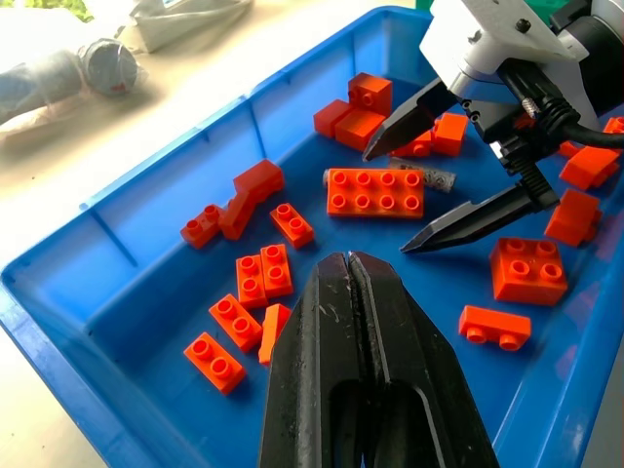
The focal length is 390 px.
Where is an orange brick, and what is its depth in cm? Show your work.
Pixel: (221, 370)
Edge pixels: (194, 342), (237, 384)
Size in pixels = sqrt((237 - 194)^2 + (384 - 342)^2) = 60 px
Real size: about 2.9 cm
Depth = focal length * real size / size in pixels = 390 * 2.9 / 60 = 18.9 cm
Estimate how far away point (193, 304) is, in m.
0.21
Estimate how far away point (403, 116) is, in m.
0.24
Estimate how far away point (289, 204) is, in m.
0.24
